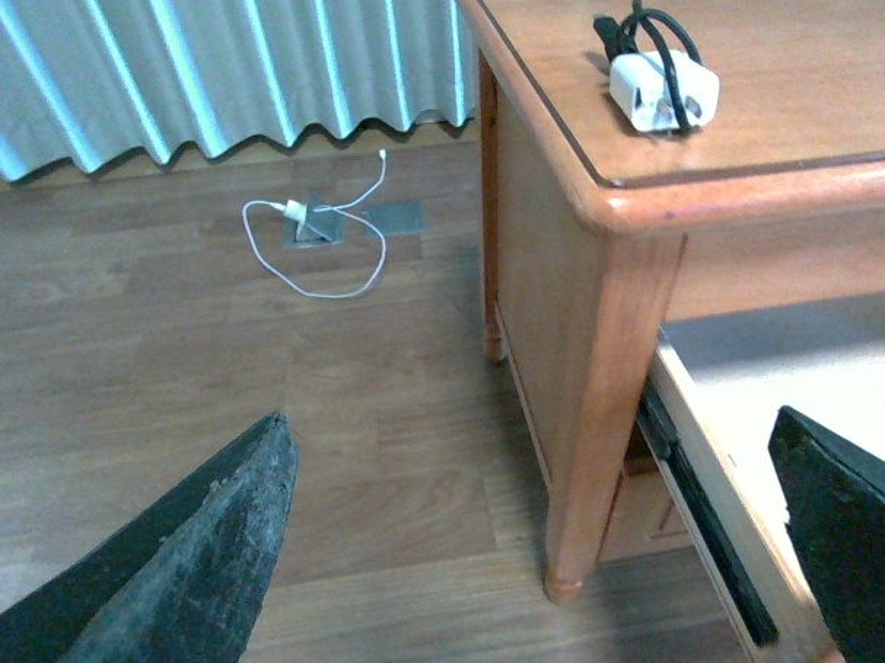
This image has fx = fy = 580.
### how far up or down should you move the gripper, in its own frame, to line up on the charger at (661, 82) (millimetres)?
up: 33

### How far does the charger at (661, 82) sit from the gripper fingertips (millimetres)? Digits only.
216

